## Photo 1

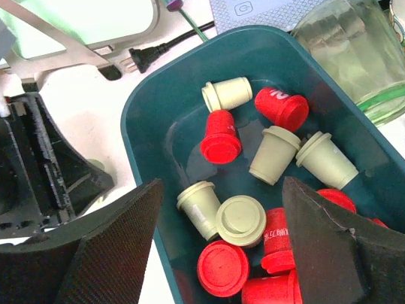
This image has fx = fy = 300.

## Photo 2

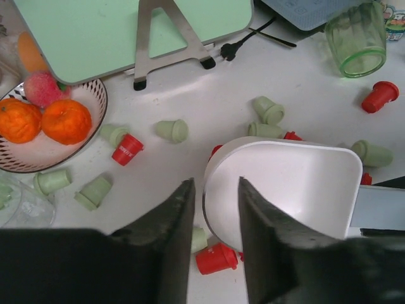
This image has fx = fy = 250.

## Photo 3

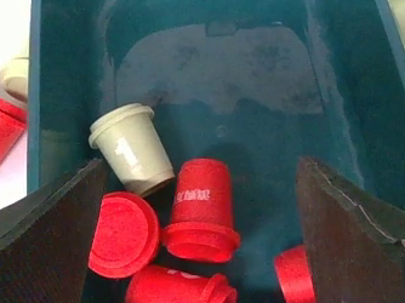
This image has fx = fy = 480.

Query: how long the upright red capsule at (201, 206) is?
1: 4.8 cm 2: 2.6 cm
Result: 1
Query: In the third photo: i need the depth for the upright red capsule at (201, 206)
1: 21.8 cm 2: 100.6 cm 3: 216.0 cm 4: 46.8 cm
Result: 1
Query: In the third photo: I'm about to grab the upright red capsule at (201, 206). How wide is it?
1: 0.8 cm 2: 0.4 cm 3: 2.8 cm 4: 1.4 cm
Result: 3
